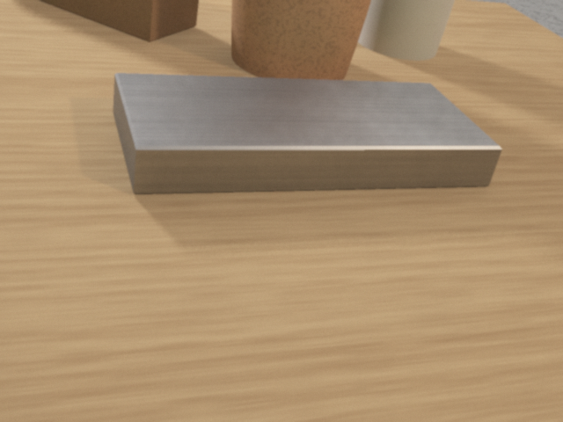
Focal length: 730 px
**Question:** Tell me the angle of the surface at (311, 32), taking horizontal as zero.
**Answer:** About 84 deg.

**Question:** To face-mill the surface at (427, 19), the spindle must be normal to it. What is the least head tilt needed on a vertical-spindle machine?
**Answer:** About 87 deg.

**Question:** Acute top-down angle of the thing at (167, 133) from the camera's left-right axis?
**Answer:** About 17 deg.

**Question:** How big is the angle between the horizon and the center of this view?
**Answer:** About 32 deg.

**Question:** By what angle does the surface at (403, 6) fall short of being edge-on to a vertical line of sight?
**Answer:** About 3 deg.

